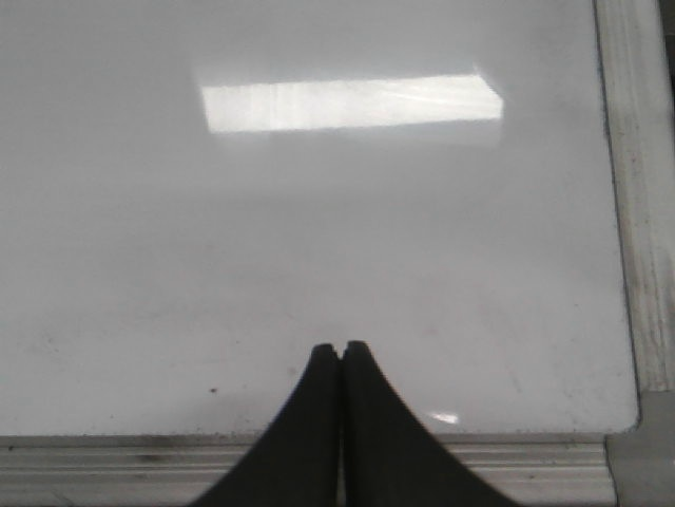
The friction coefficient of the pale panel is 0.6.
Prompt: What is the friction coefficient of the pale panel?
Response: The friction coefficient of the pale panel is 0.6.

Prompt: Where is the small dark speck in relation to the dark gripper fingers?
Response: The small dark speck is on the pale surface, to the left of the gripper fingers.

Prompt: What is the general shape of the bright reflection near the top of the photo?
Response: Roughly a long rectangle

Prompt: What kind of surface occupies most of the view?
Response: A glossy, pale flat surface

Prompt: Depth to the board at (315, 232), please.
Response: About 6.3 inches.

